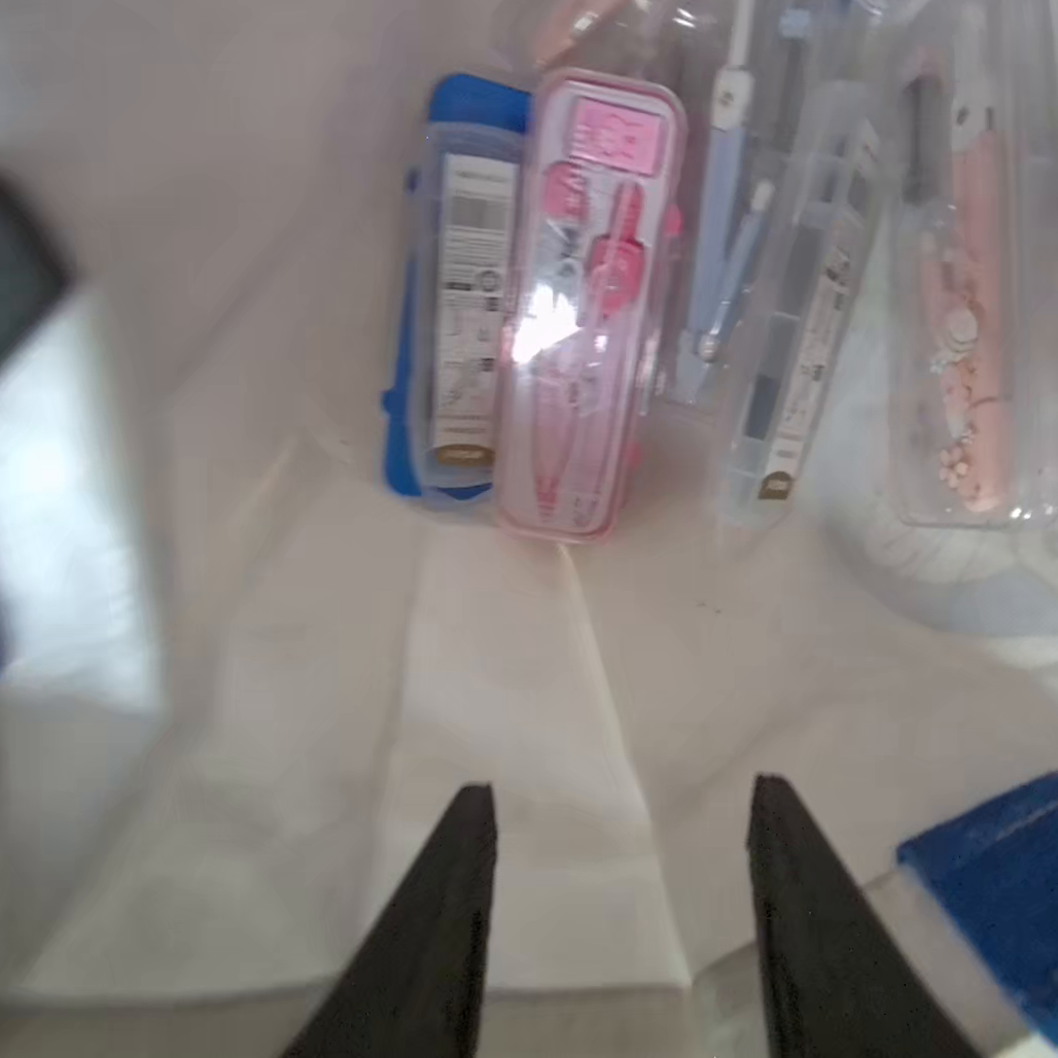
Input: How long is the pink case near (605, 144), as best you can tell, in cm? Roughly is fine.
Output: 15 cm
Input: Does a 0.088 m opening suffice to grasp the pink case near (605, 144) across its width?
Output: Yes
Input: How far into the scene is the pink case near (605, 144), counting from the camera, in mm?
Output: 208 mm
